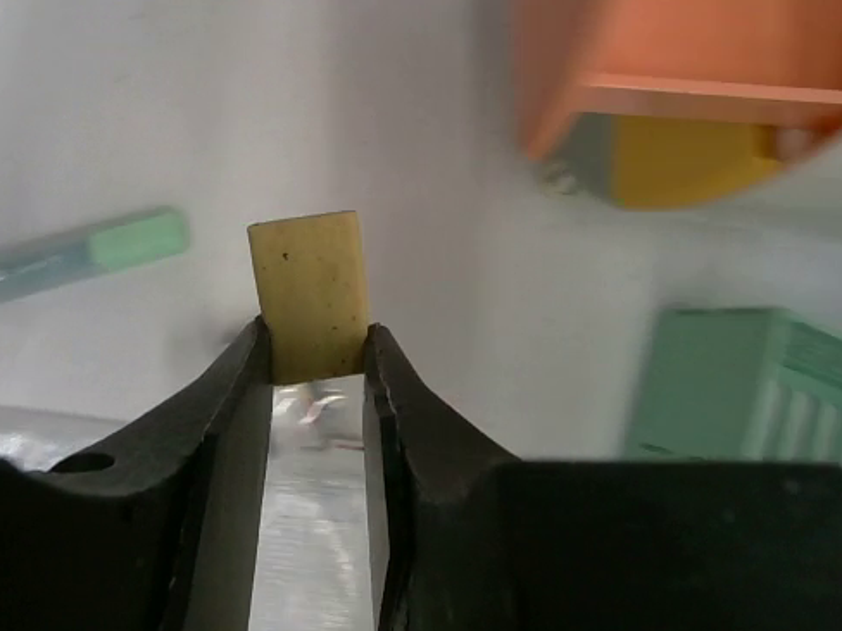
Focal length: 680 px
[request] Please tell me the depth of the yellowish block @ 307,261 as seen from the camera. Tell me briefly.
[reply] Estimated at 5.5 inches.
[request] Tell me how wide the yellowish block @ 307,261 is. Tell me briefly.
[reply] 0.9 inches
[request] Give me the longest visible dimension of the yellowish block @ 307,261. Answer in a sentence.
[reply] It measures roughly 1.3 inches.
